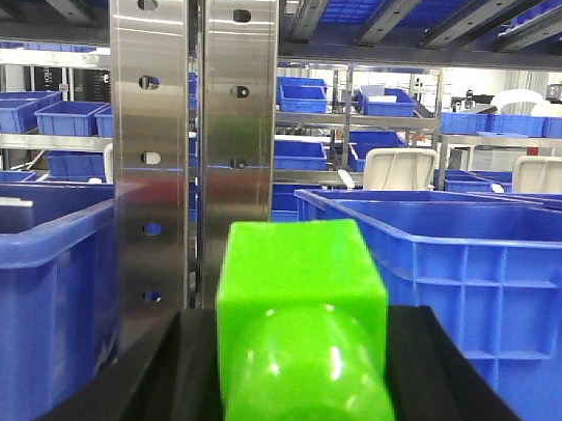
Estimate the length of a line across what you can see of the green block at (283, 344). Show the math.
Physical span ≈ 3.0 cm
Edges: (218, 346), (386, 342)
Apparent span = sqrt((386 - 218)^2 + (346 - 342)^2) = 168 px
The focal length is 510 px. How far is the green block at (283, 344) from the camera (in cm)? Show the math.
Distance from the camera = focal length * physical span / apparent span = 510 * 3.0 / 168 = 9.1 cm
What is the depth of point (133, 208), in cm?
31.6
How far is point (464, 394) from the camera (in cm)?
8.1
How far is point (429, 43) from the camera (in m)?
0.994
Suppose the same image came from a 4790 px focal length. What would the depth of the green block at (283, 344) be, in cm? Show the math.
Distance from the camera = focal length * physical span / apparent span = 4790 * 3.0 / 168 = 85.5 cm
